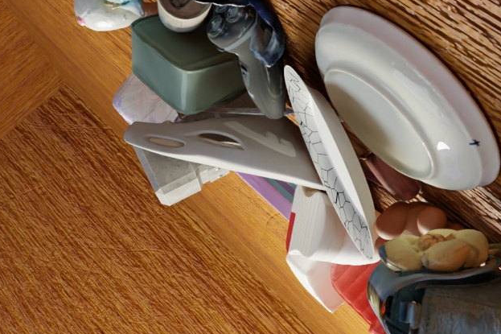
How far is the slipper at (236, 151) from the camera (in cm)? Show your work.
Edges: (124, 134), (319, 176)
True span across the line of sight ≈ 22.4 cm
Span in the image = √((319 - 124)² + (176 - 134)²) = 199 px
Focal length ≈ 740 px
Distance = focal length · true span / span in the image = 740 · 22.4 / 199 = 83.3 cm
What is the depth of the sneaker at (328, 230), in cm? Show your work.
Edges: (290, 241), (374, 241)
True span across the line of sight ≈ 10.2 cm
Span in the image = 374 - 290 = 84 px
Distance = focal length · true span / span in the image = 740 · 10.2 / 84 = 89.9 cm
